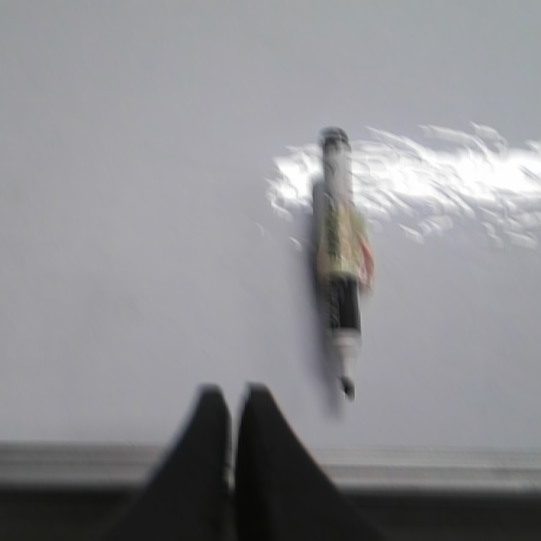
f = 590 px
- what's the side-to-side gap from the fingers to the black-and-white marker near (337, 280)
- right 2.1 in
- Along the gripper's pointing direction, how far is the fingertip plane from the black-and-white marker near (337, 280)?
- 6.4 in
